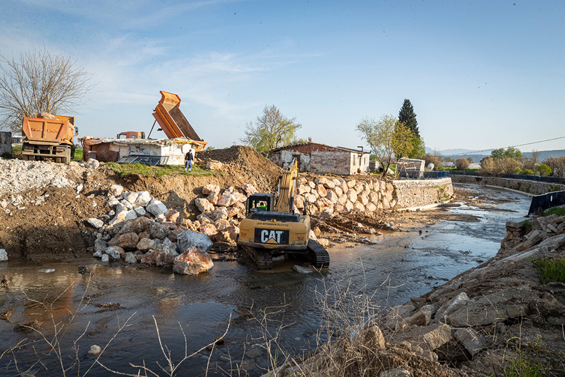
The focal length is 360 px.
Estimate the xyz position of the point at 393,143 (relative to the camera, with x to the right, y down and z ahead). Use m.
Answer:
(11.65, -4.69, 37.62)

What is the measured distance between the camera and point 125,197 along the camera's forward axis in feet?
47.9

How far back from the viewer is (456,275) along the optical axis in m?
11.4

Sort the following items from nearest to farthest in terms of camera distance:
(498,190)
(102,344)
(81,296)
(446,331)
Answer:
(446,331), (102,344), (81,296), (498,190)

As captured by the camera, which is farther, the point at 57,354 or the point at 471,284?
the point at 471,284

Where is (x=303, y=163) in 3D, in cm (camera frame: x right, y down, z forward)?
(178, -215, 3045)

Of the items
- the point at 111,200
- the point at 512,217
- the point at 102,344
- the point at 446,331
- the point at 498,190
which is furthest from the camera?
the point at 498,190

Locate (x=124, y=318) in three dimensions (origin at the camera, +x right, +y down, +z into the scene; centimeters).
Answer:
(-329, 270, 750)

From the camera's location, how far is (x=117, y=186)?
14914 millimetres

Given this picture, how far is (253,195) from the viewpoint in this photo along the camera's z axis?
13234 millimetres

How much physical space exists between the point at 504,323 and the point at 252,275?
7104 mm

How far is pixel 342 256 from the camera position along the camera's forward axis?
13477 millimetres

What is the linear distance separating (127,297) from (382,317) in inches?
231

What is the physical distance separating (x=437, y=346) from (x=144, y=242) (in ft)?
33.1

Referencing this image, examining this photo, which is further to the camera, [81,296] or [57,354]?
[81,296]

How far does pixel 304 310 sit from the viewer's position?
27.2 ft

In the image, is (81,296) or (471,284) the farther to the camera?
(81,296)

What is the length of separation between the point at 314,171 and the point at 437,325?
25446 mm

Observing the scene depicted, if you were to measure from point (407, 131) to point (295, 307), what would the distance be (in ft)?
111

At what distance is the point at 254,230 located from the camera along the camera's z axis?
10836 millimetres

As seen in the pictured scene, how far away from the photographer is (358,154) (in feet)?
100

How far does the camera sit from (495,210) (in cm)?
2870

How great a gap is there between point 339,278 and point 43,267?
874cm
